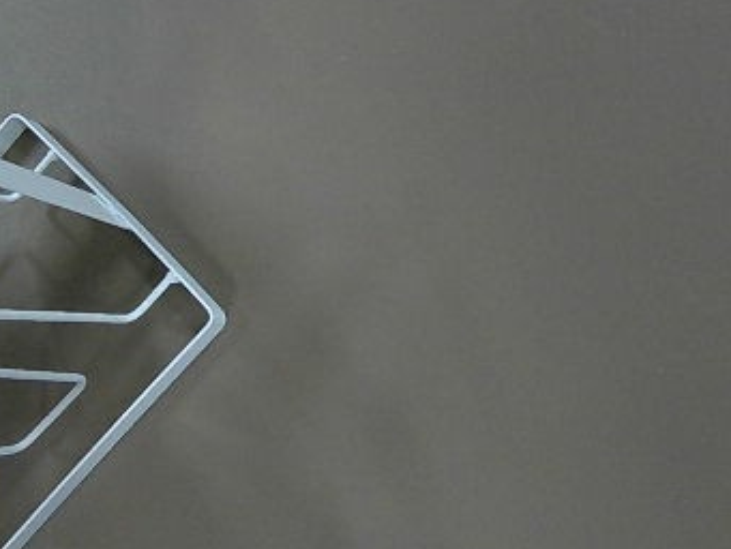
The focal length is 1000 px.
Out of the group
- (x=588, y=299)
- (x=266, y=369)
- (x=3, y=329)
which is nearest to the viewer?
(x=588, y=299)

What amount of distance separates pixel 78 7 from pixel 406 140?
16.2 cm

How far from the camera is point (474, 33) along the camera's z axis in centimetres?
39.7

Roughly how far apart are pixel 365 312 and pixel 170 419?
0.092 m

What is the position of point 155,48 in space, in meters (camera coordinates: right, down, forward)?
(-0.090, -0.097, 0.428)

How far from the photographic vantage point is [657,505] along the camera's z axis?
36.2 centimetres

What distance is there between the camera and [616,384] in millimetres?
370

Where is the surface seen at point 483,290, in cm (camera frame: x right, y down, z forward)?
(4.5, 0.6, 38.5)

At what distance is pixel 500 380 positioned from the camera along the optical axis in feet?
1.245

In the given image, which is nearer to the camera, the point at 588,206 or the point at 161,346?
the point at 588,206

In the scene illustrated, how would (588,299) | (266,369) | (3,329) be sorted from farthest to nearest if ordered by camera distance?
(3,329) → (266,369) → (588,299)

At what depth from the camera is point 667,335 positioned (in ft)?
1.206

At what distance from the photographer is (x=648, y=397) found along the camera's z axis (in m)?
0.367

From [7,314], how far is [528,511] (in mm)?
229

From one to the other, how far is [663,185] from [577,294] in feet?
0.170

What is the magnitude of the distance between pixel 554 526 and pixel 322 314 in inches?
4.71

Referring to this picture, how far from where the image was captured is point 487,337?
38.2cm

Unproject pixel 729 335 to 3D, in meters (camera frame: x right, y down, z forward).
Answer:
(0.132, 0.022, 0.363)

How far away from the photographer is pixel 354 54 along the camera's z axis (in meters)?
0.407

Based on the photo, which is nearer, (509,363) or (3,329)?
(509,363)

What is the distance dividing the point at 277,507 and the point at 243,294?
0.086m

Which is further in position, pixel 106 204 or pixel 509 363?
pixel 106 204

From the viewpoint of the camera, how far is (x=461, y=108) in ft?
1.294
